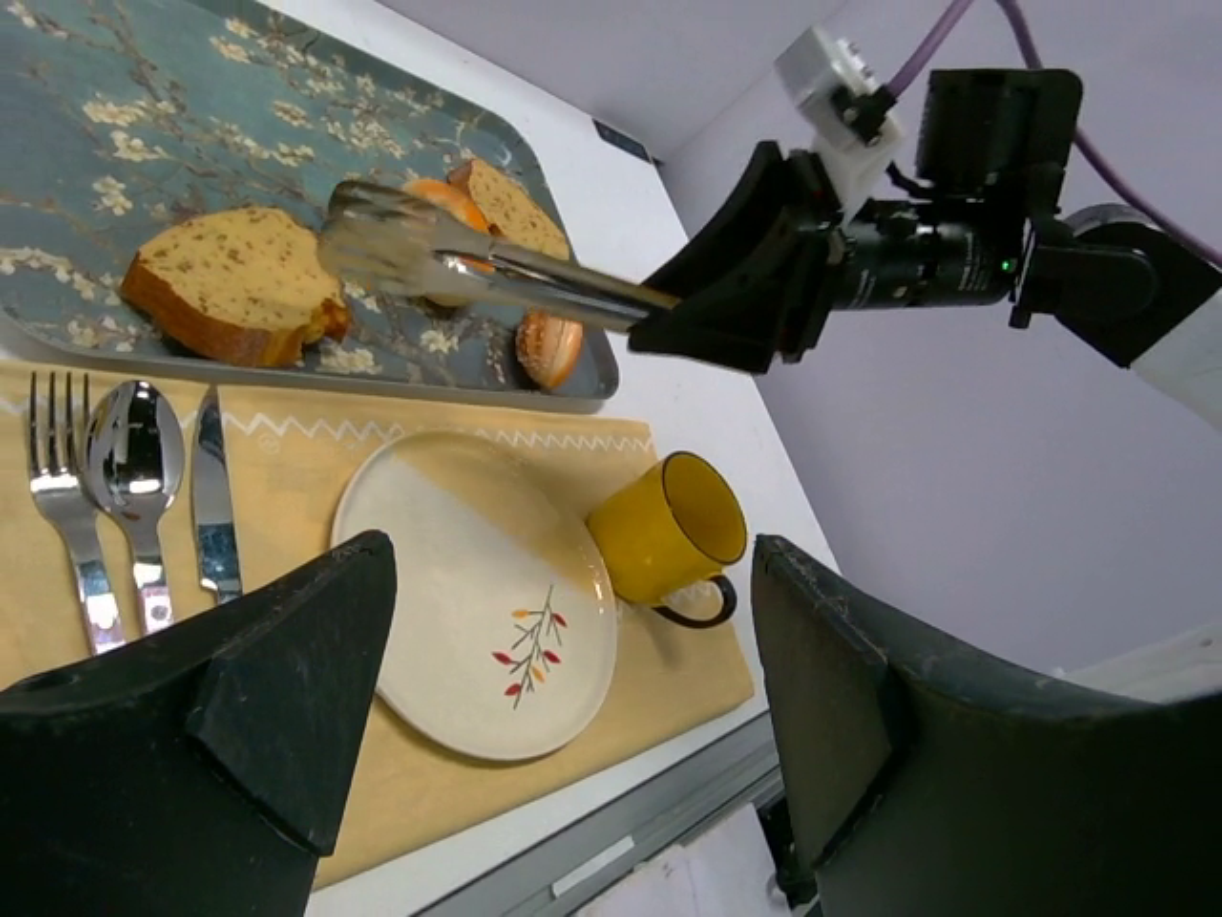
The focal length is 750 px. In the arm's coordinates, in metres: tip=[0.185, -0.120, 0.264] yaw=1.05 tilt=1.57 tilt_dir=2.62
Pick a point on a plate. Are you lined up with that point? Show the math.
Plate: pixel (499, 663)
Spot straight below the gripper: (136, 798)
Offset right in the picture ≈ 0.160 m
Offset up in the picture ≈ 0.105 m
Picture right, in the arm's axes = (cos(yaw), sin(yaw)) = (cos(1.05), sin(1.05)) = (0.498, 0.867)
Picture up, in the arm's axes = (-sin(yaw), cos(yaw)) = (-0.867, 0.498)
Move = offset right * picture right + offset up * picture up = 0.160 * (0.498, 0.867) + 0.105 * (-0.867, 0.498) = (-0.011, 0.191) m
New position = tip + move = (0.185, -0.120) + (-0.011, 0.191) = (0.174, 0.071) m
Distance to move = sqrt((-0.011)^2 + 0.191^2) = 0.191 m
Lined up (within 0.02 m)? 0.191 >= 0.02, so no
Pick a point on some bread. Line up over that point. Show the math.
Bread: pixel (231, 281)
Spot straight below the gripper: (136, 798)
Offset right in the picture ≈ -0.055 m (measured parallel to the ground, though from here the point appears right of the landing spot)
Offset up in the picture ≈ 0.241 m
Picture right, in the arm's axes = (cos(yaw), sin(yaw)) = (cos(1.05), sin(1.05)) = (0.498, 0.867)
Picture up, in the arm's axes = (-sin(yaw), cos(yaw)) = (-0.867, 0.498)
Move = offset right * picture right + offset up * picture up = -0.055 * (0.498, 0.867) + 0.241 * (-0.867, 0.498) = (-0.236, 0.072) m
New position = tip + move = (0.185, -0.120) + (-0.236, 0.072) = (-0.051, -0.048) m
Distance to move = sqrt((-0.236)^2 + 0.072^2) = 0.247 m
Lined up before moving (within 0.02 m)? 0.247 >= 0.02, so no
